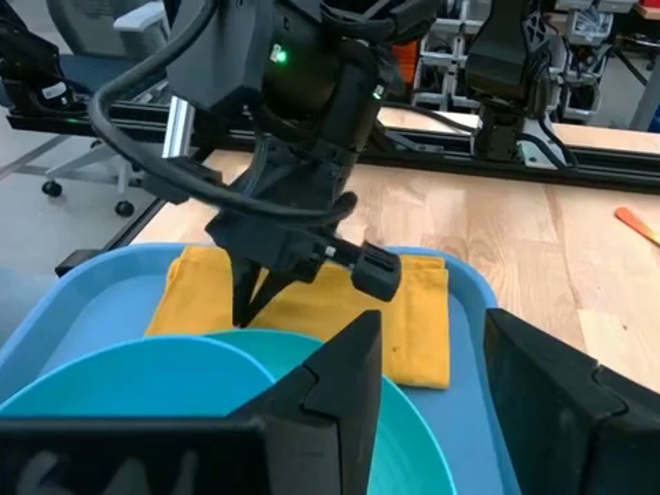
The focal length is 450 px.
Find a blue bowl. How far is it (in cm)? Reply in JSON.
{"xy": [158, 377], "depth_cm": 22.8}
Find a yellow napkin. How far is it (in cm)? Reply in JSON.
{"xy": [314, 308], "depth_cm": 35.9}
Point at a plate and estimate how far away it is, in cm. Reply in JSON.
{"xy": [409, 465], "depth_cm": 25.0}
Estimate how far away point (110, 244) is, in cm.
42.3
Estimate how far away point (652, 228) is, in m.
0.477
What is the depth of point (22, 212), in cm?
174.1
